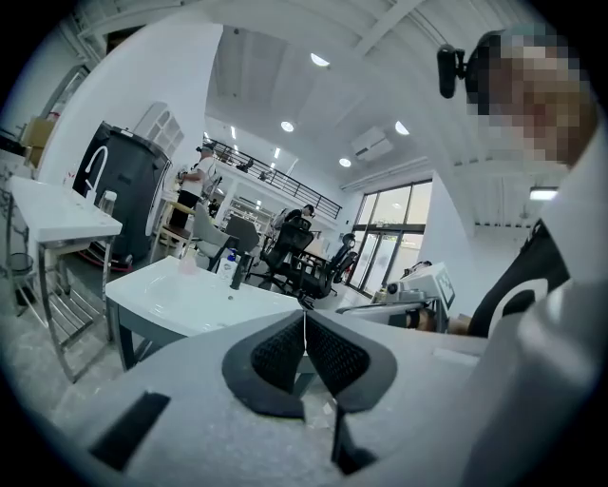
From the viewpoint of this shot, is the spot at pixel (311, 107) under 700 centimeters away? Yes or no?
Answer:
Yes.
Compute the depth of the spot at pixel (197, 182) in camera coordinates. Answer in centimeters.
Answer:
156.7 centimeters.
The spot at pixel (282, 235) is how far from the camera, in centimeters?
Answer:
190.5 centimeters.
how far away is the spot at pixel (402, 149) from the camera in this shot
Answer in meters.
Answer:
4.102 meters.
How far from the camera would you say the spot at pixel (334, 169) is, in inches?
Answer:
267.7 inches.
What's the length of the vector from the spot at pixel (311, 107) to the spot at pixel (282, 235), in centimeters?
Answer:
551.9 centimeters.
